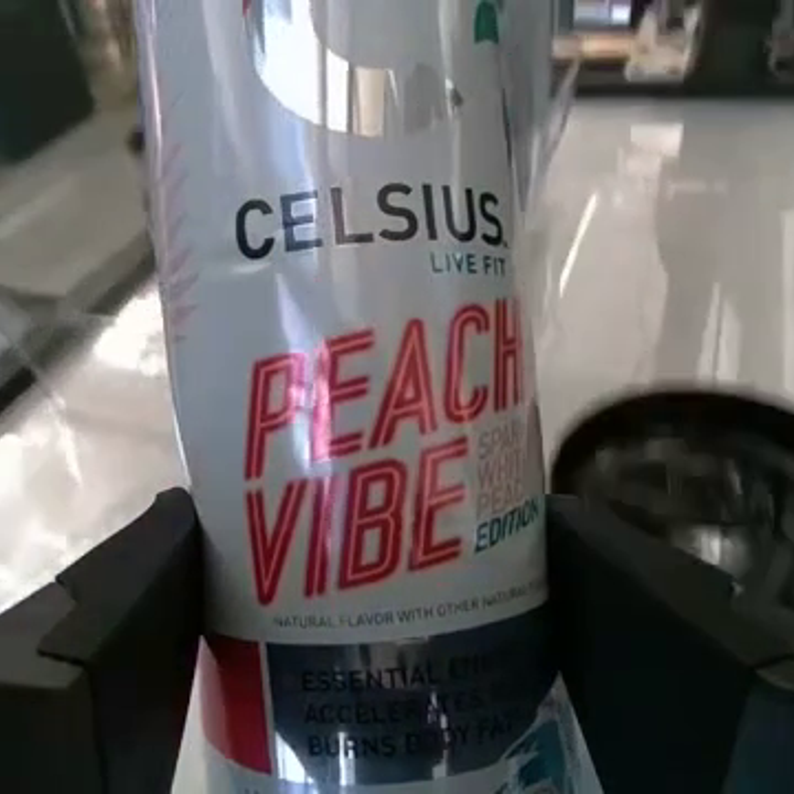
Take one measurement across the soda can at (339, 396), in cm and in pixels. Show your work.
Physical size ≈ 4.6 cm
Endpoints: (177, 412), (535, 378)
Size in the image = sqrt((535 - 177)^2 + (412 - 378)^2) = 360 px
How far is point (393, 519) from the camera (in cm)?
8.1
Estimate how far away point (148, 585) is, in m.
0.07
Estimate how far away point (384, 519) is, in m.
0.08
